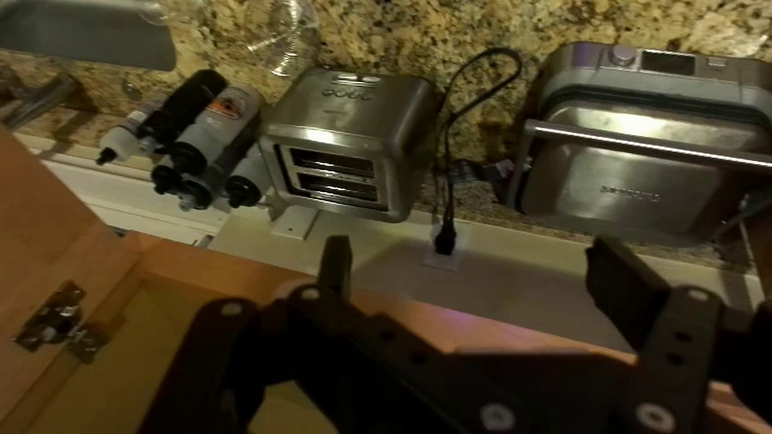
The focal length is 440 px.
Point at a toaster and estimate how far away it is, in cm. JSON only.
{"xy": [350, 125], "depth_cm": 68.7}
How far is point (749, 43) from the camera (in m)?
0.587
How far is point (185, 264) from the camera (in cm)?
43.3
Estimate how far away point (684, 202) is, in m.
0.617
